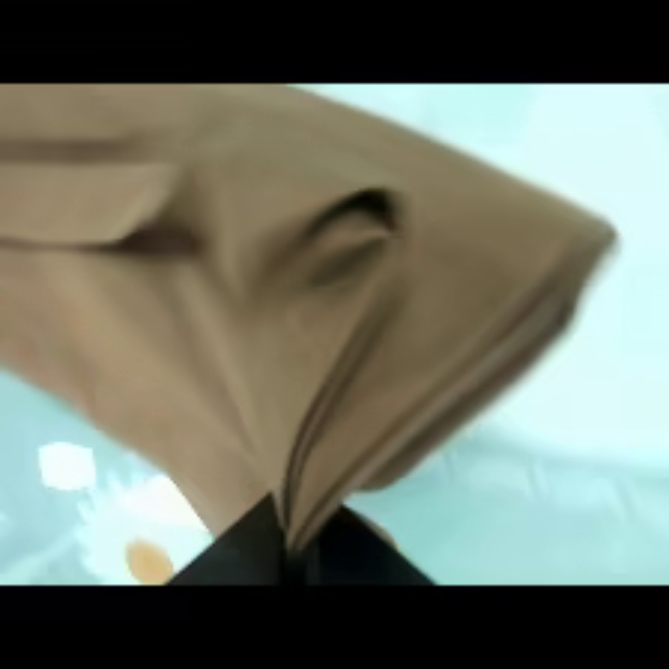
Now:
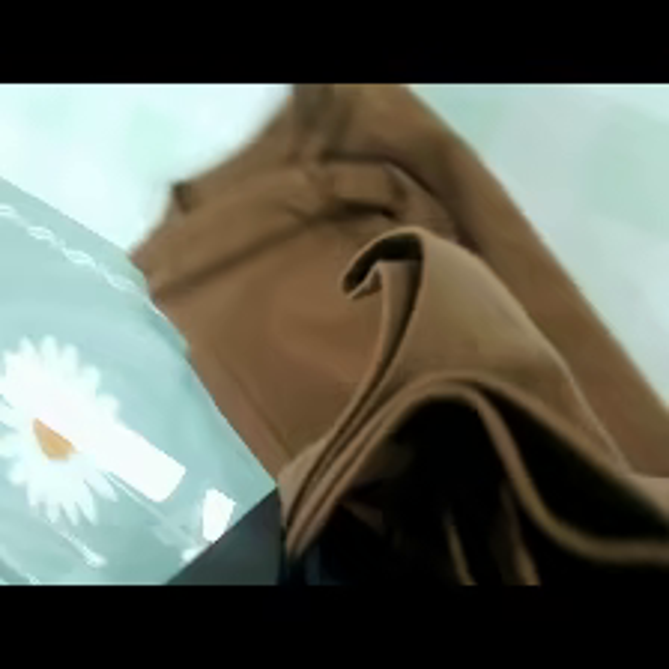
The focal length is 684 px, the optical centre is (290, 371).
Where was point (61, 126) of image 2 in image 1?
out of view
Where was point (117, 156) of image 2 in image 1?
out of view
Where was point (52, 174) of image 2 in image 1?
out of view
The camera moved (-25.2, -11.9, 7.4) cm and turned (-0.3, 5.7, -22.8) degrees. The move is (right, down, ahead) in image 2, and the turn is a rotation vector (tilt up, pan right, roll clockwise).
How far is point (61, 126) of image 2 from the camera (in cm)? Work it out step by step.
Same point in image 1: out of view, so can't triangulate
Depth ≈ 41.6 cm
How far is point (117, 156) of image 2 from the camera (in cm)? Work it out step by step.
Same point in image 1: out of view, so can't triangulate
Depth ≈ 39.7 cm
